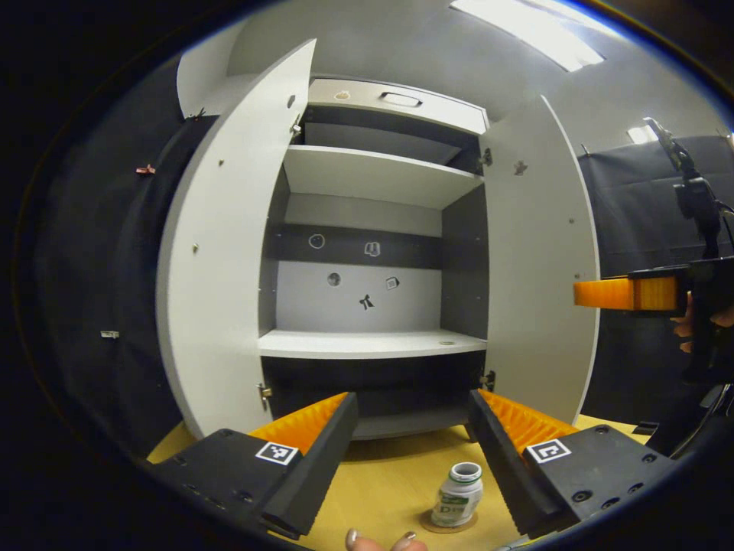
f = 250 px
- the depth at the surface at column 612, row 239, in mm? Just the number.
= 627
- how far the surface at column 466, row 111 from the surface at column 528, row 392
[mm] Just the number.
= 822
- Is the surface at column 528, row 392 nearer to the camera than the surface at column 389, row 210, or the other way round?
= surface at column 528, row 392
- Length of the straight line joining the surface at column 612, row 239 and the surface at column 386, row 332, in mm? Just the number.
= 1025
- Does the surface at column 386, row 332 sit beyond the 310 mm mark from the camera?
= yes
